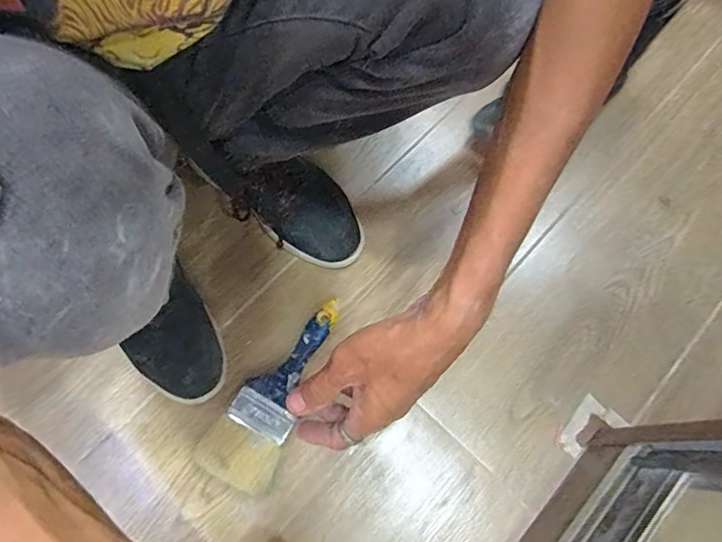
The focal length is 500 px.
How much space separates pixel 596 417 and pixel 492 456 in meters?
0.12

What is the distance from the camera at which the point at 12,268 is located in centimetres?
15.6

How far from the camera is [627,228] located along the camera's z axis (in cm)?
64.1

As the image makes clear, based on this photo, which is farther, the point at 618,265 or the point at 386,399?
the point at 618,265

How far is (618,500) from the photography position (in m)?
0.42

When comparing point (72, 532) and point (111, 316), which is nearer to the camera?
point (111, 316)

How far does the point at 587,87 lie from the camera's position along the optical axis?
24.8 cm

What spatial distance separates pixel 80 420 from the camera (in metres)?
0.54

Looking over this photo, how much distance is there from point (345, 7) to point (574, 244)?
1.510 feet

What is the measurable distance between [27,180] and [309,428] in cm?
27.6

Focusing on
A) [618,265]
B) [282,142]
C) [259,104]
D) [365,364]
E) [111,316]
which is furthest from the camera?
[618,265]

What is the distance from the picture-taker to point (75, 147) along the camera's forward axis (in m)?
0.16

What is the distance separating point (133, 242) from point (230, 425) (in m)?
0.38

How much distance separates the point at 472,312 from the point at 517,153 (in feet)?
0.29

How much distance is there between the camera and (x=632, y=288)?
0.61 meters

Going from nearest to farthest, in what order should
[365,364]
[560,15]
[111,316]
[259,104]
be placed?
[111,316] < [560,15] < [365,364] < [259,104]

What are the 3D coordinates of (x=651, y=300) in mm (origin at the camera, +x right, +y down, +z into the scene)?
(351, 36, 612)

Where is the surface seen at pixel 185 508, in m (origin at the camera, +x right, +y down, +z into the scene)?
(-0.183, 0.247, 0.511)

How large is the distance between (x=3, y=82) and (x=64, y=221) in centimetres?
4.5

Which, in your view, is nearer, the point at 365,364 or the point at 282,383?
the point at 365,364

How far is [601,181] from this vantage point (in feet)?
2.18

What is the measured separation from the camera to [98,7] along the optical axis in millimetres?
257

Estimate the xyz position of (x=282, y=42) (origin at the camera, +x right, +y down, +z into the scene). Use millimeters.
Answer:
(-50, -145, 316)
